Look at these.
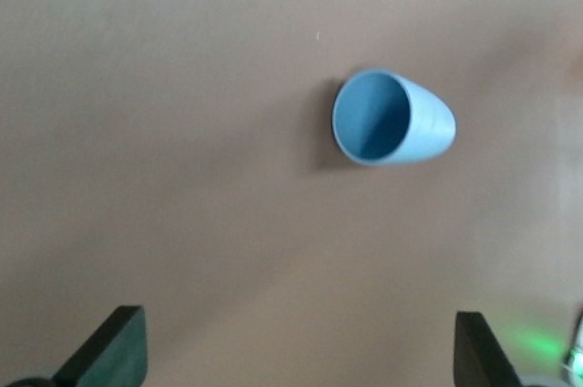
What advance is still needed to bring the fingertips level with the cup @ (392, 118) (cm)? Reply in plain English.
Along the tool axis, the cup @ (392, 118) sits beyond the tool tip by 31.6 cm.

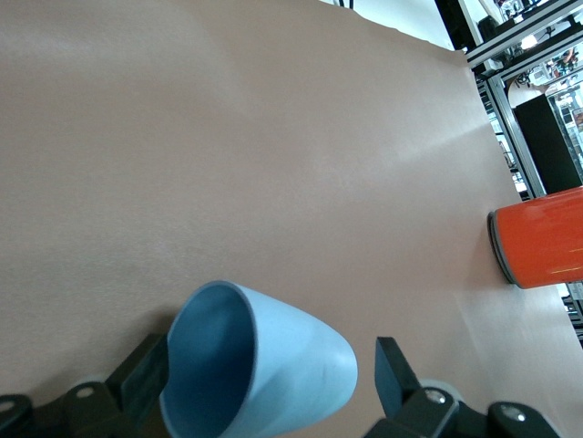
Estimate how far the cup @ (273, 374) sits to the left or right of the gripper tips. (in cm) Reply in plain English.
The TCP must translate sideways to align with the cup @ (273, 374), by 0.2 cm right.

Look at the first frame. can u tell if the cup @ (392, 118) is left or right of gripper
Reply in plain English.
In the photo, the cup @ (392, 118) is found to the right of the gripper.

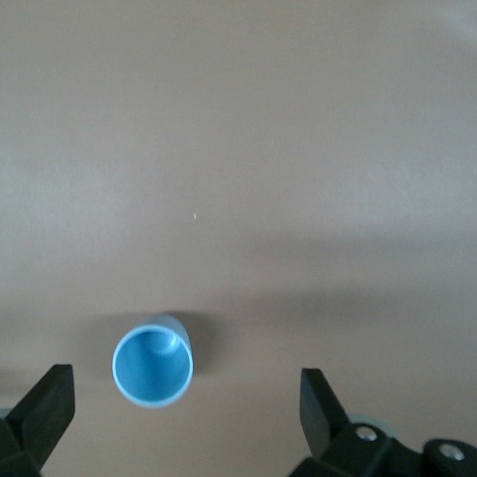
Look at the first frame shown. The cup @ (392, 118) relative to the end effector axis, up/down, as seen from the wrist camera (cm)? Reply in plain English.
In the eye-in-hand camera, the up/down gap between the gripper's aim and the cup @ (392, 118) is 5.7 cm up.

